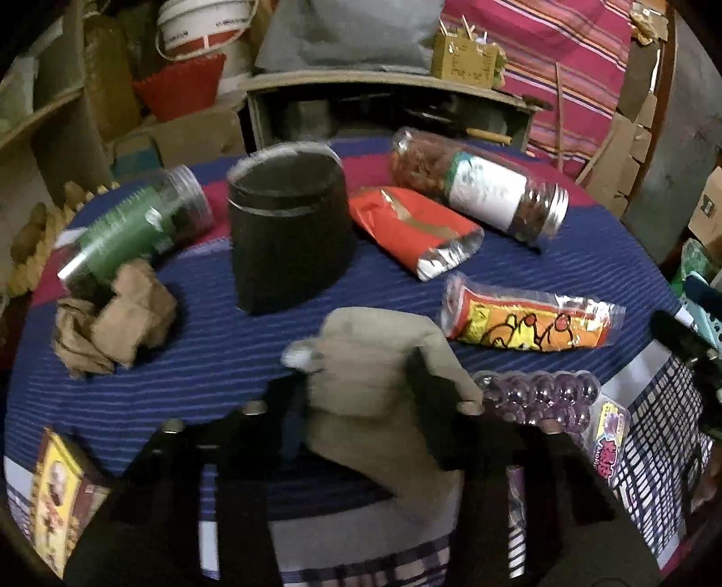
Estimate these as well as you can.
Operator: What distance is the white-label jar at 488,190 from the camera at? A rough figure will do.
Robot: About 182 millimetres.
Operator: Along the viewing direction, how far away is the green-label jar at 135,225? A rough figure will do.
Robot: About 141 millimetres.
Operator: Let me know the depth of the orange snack wrapper at 528,316. A rough figure will do.
Robot: About 127 millimetres.
Operator: distance from camera to the black cup at 289,225? A rough figure will do.
Robot: About 112 millimetres.
Operator: Where along the depth axis is the crumpled beige paper at 374,361, counting from the camera? A rough figure will do.
Robot: About 109 millimetres.
Operator: From the black cup at 289,225, how far is the spot at 585,188? A rough figure will do.
Robot: About 1881 millimetres.
Operator: I want to know how far the spot at 370,197 is from the camera. A rough figure will do.
Robot: About 188 millimetres.
Operator: Compute the depth of the purple blister pack at 546,398 in camera coordinates. A rough figure will do.
Robot: About 110 millimetres.
